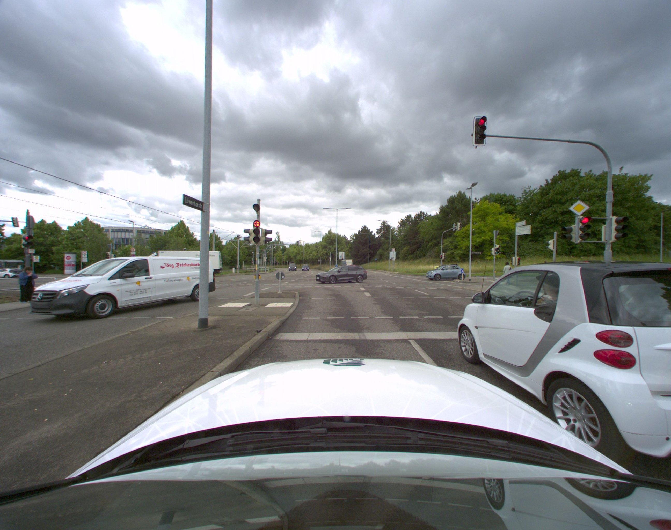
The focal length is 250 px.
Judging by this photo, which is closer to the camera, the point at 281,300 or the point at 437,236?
the point at 281,300

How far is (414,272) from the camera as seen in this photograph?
41742 mm

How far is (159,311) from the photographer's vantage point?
27.4 ft

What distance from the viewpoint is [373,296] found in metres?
11.3

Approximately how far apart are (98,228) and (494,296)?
77005 millimetres

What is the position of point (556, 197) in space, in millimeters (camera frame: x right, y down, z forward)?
(38501, -11600, 44658)

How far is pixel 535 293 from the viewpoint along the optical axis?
258 centimetres

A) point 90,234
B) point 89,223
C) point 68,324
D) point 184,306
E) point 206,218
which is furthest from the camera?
point 89,223

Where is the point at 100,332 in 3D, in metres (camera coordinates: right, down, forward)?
(-5.52, 1.57, 5.79)

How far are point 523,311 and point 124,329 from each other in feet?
26.0

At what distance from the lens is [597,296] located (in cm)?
202

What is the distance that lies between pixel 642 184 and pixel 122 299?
211 ft

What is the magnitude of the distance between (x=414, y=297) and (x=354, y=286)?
6.68m

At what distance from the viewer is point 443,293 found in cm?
1279

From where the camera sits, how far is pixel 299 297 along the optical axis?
38.0 feet

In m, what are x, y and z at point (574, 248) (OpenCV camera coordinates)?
(40.70, -2.60, 43.61)

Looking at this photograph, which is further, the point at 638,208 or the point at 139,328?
the point at 638,208

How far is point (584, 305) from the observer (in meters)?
2.09

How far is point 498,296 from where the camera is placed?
11.4ft

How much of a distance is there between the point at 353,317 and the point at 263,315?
2550 mm

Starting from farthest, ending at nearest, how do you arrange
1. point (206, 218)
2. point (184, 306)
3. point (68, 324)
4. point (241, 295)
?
1. point (241, 295)
2. point (184, 306)
3. point (68, 324)
4. point (206, 218)

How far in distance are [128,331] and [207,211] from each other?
3357mm
